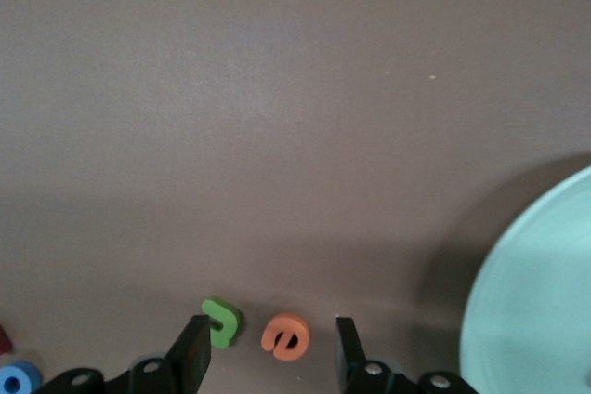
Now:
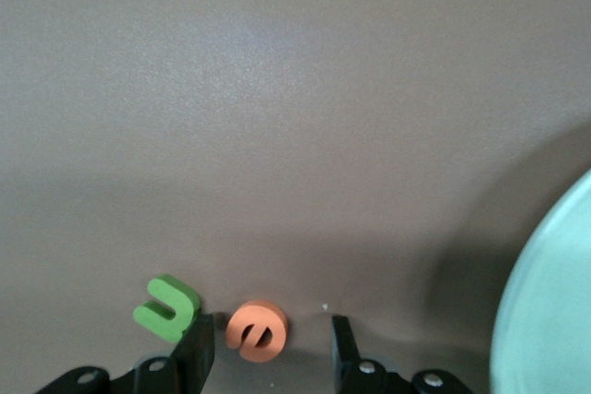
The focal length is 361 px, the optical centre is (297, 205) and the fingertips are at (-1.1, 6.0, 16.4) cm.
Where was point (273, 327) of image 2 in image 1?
[298, 333]
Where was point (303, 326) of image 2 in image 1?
[321, 331]
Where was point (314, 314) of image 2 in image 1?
[329, 320]
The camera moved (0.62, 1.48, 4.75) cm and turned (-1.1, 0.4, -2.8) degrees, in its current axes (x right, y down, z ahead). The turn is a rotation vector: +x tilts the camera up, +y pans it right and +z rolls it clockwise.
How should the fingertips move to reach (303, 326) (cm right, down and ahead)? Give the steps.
Match in image 1: (321, 331)
Lens distortion: small
Corrected for the turn = (321, 331) rotated by (1.1, -0.4, 2.8) degrees = (312, 324)
Shift in x = 312 - 303 = 9 px, too small to triangulate
Depth: about 15.8 cm
Right of the camera = (x - centre x) * depth / focal length = (303 - 297) * 15.8 / 361 = 0.3 cm
Down from the camera = (y - centre y) * depth / focal length = (326 - 205) * 15.8 / 361 = 5.3 cm
From the fingertips = (right, down, depth) - fingertips = (0.3, 5.3, 15.8) - (-1.1, 6.0, 16.4) = (1.4, -0.7, -0.6) cm
Between the fingers? yes
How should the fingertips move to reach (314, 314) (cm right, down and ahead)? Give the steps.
Match in image 1: (329, 320)
Lens distortion: small
Corrected for the turn = (329, 320) rotated by (1.1, -0.4, 2.8) degrees = (321, 314)
Shift in x = 321 - 314 = 7 px, too small to triangulate
Depth: about 15.7 cm
Right of the camera = (x - centre x) * depth / focal length = (314 - 297) * 15.7 / 361 = 0.7 cm
Down from the camera = (y - centre y) * depth / focal length = (314 - 205) * 15.7 / 361 = 4.7 cm
From the fingertips = (right, down, depth) - fingertips = (0.7, 4.7, 15.7) - (-1.1, 6.0, 16.4) = (1.8, -1.3, -0.7) cm
Between the fingers? maybe
